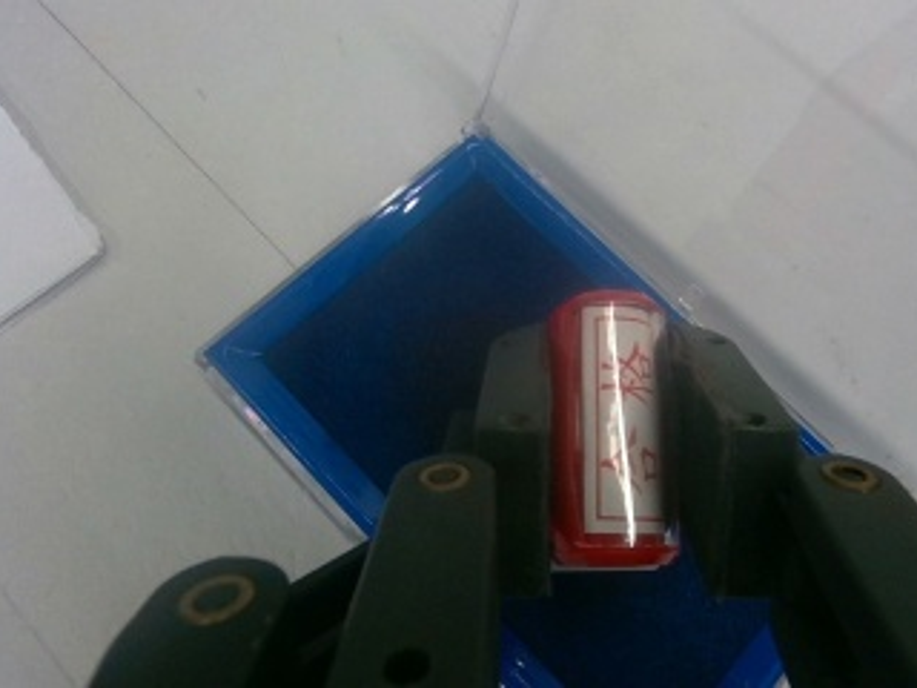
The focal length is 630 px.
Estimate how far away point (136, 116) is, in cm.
16.6
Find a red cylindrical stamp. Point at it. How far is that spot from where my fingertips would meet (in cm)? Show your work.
Where the fingertips would meet: at (601, 379), depth ≈ 11.2 cm
Red cylindrical stamp: at (614, 534), depth ≈ 8.7 cm
Ahead = object depth − fingertip depth = 8.7 − 11.2 = -2.5 cm
Right of the fingertips ≈ 0.0 cm
Down from the fingertips ≈ 2.0 cm
Total distance = √(ahead² + right² + down²) = √((-2.5)² + 0.0² + 2.0²) = 3.2 cm
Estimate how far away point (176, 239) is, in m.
0.157
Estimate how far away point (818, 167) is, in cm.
17.7
